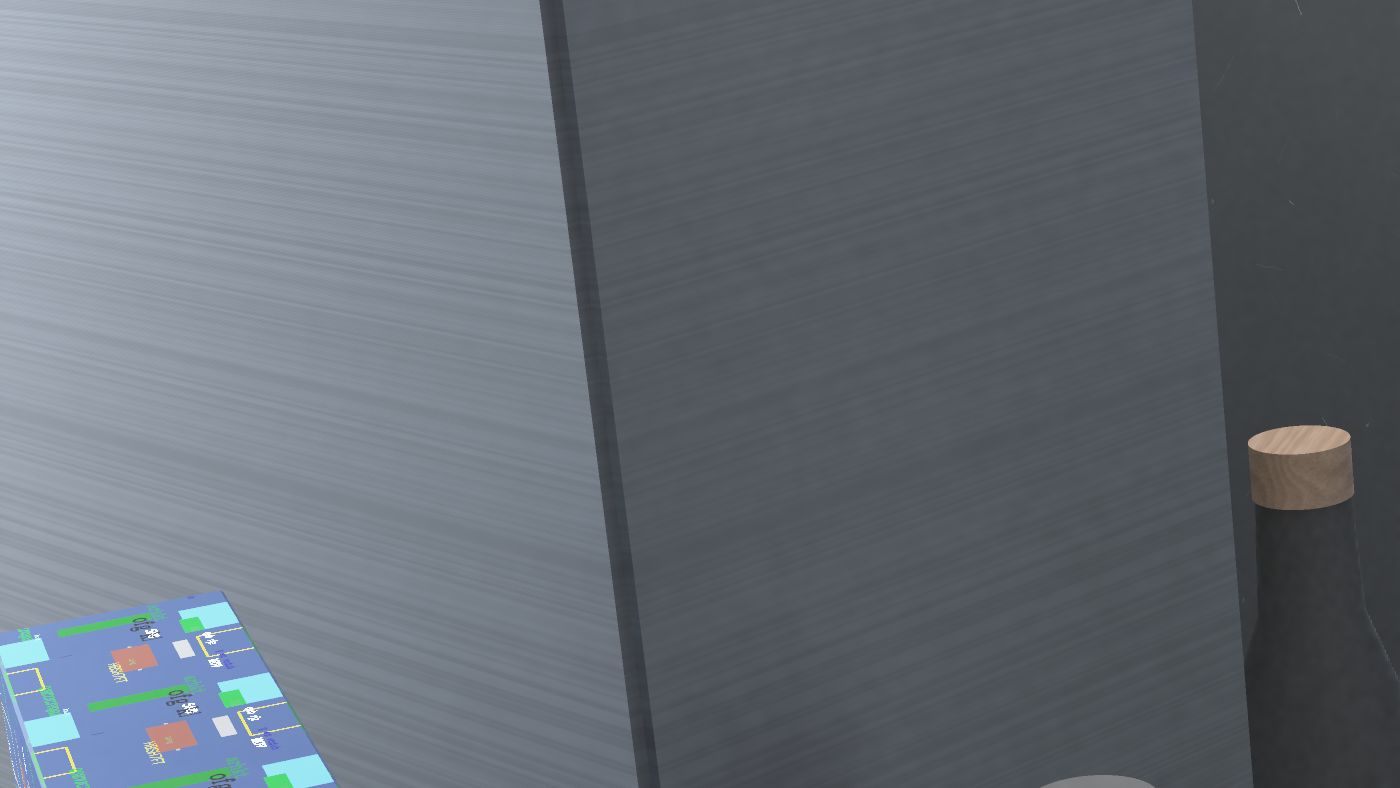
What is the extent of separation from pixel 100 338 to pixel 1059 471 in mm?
256

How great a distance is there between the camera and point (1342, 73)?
1385 mm

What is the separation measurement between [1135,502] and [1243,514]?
65.1 centimetres

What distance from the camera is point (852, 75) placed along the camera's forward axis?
30.40 inches

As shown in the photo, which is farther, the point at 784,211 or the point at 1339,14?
the point at 1339,14

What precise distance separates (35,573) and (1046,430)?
12.09 inches

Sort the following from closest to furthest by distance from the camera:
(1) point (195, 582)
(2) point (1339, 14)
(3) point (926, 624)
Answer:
(3) point (926, 624)
(1) point (195, 582)
(2) point (1339, 14)

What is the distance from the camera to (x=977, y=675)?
0.82 metres

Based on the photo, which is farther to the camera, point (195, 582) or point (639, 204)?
point (195, 582)

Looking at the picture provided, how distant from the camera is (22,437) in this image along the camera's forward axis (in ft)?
3.13

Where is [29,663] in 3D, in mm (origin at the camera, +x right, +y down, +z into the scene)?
(-143, 58, 742)

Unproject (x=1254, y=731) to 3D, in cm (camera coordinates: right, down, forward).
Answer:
(16.5, 10.0, 103.1)

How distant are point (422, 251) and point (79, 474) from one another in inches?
7.72

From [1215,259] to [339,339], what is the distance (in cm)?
71.7

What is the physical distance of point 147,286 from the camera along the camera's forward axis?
34.58 inches

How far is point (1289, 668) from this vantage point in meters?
1.02

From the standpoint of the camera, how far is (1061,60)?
0.81 metres

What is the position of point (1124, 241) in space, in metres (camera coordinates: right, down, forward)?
(0.102, -0.037, 0.834)

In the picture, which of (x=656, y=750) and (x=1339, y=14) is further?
(x=1339, y=14)

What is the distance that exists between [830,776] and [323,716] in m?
0.14

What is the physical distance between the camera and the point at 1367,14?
4.490 feet

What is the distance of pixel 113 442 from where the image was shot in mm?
914

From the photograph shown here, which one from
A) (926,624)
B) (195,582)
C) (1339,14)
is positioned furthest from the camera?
(1339,14)
